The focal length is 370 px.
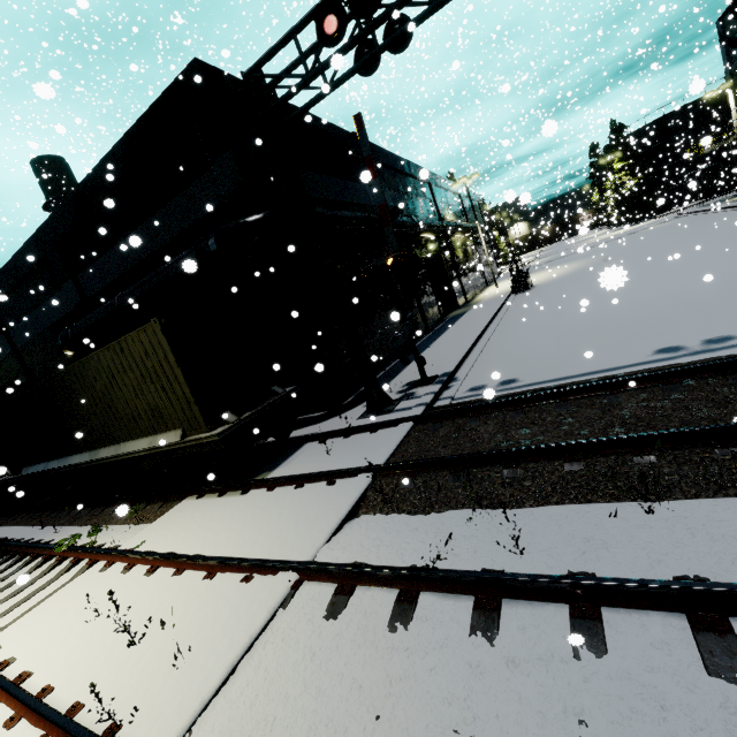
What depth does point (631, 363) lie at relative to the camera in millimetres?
7836

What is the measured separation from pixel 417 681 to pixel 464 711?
0.44 meters

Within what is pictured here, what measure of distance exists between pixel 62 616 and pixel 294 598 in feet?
14.2

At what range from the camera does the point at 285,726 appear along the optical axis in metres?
2.99

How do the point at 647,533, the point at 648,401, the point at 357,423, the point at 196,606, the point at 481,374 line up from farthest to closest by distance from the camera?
1. the point at 481,374
2. the point at 357,423
3. the point at 648,401
4. the point at 196,606
5. the point at 647,533

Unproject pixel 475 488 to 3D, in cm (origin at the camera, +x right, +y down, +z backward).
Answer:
(153, 173, -530)

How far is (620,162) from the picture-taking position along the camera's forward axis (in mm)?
51000

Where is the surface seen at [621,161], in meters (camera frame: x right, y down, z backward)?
(36.29, -29.68, -52.91)

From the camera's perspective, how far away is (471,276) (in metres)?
35.7

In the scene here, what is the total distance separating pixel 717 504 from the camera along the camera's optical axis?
3.66 m

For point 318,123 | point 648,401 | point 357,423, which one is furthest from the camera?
point 318,123

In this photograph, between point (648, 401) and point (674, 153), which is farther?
point (674, 153)

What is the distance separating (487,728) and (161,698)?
3.13 metres

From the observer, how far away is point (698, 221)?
28500 mm

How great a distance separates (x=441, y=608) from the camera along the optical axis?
3.51 meters

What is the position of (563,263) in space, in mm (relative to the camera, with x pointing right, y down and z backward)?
(19185, -10356, -36219)

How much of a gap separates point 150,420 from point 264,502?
4012 millimetres

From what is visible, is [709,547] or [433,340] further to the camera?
[433,340]

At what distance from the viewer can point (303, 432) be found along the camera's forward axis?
1090cm

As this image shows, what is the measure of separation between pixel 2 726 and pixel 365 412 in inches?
311

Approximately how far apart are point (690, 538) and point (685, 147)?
6726 cm

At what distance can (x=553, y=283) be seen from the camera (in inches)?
962

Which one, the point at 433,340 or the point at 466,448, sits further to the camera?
the point at 433,340
